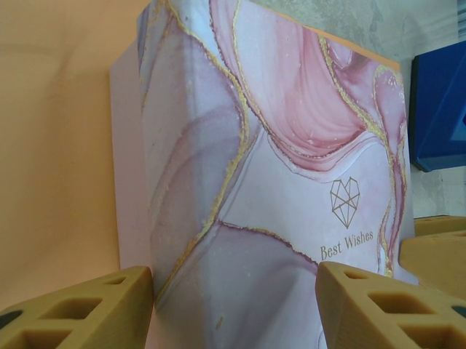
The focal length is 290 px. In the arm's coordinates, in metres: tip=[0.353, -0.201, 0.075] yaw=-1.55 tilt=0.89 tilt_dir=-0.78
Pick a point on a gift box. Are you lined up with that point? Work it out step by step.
Gift box: pixel (277, 145)
Where the gripper would land if lowered straight down: (232, 276)
Gap right in the image ≈ 0.007 m
Gap up in the image ≈ 0.043 m
Image right, in the arm's axes = (cos(yaw), sin(yaw)) = (cos(-1.55), sin(-1.55)) = (0.021, -1.000)
Image up, in the arm's axes = (-sin(yaw), cos(yaw)) = (1.000, 0.021)
Move = gap right × image right + gap up × image up = 0.007 × (0.021, -1.000) + 0.043 × (1.000, 0.021) = (0.043, -0.006) m
Target = tip + move = (0.353, -0.201) + (0.043, -0.006) = (0.396, -0.207) m
Length of the move = √(0.043² + (-0.006)²) = 0.043 m
Lined up (within 0.02 m)? 0.043 ≥ 0.02, so no
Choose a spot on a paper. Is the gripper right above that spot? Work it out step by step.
Paper: pixel (57, 109)
Where the gripper would land if lowered straight down: (232, 276)
Gap right in the image ≈ -0.045 m
Gap up in the image ≈ 0.061 m
Image right, in the arm's axes = (cos(yaw), sin(yaw)) = (cos(-1.55), sin(-1.55)) = (0.021, -1.000)
Image up, in the arm's axes = (-sin(yaw), cos(yaw)) = (1.000, 0.021)
Move = gap right × image right + gap up × image up = -0.045 × (0.021, -1.000) + 0.061 × (1.000, 0.021) = (0.060, 0.046) m
Target = tip + move = (0.353, -0.201) + (0.060, 0.046) = (0.413, -0.155) m
Length of the move = √(0.060² + 0.046²) = 0.076 m
Lined up (within 0.02 m)? 0.076 ≥ 0.02, so no
